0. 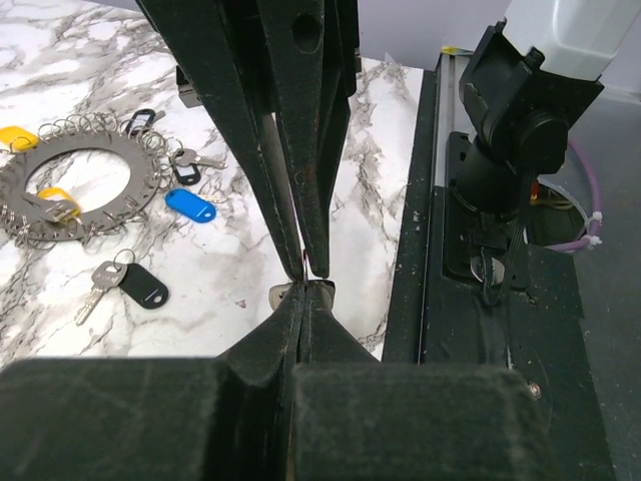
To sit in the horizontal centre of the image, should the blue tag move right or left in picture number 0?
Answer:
right
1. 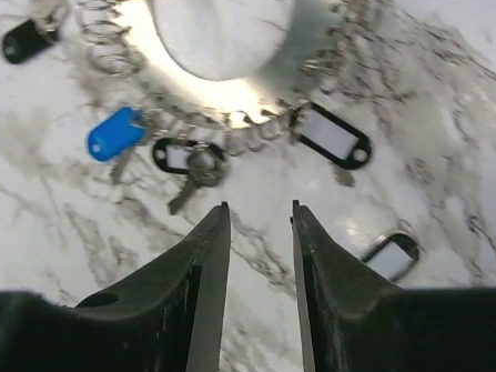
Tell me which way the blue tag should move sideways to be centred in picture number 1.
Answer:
right
